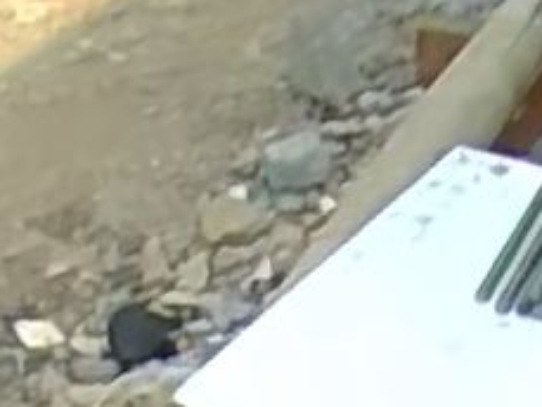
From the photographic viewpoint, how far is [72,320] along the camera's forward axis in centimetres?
252.4

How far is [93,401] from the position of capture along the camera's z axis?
7.759ft

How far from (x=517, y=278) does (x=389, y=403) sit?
11.2 cm

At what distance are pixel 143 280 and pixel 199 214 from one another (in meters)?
0.22

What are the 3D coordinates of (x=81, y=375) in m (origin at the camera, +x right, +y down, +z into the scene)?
(-0.288, 0.261, 2.433)

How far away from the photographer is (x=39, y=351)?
2.45 metres

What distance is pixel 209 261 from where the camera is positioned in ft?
8.93

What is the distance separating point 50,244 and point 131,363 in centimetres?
32.5

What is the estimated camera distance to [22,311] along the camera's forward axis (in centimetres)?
252.1

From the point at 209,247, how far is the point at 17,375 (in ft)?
1.57

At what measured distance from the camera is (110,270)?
2.71 meters

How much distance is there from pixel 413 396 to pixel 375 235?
137 millimetres

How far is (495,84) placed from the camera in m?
1.05

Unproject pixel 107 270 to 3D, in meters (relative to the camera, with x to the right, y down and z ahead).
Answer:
(-0.277, 0.114, 2.704)

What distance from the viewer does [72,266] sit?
2.71 metres

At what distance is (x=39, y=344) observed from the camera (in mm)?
2458

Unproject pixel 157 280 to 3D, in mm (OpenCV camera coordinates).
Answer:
(-190, 129, 2662)

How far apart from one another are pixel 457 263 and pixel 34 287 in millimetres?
1896
